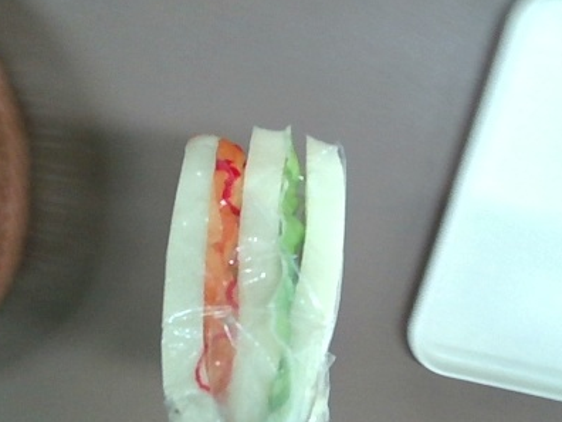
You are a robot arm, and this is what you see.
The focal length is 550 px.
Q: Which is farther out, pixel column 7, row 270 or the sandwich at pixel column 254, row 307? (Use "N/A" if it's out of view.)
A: It would be pixel column 7, row 270.
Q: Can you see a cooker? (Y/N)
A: N
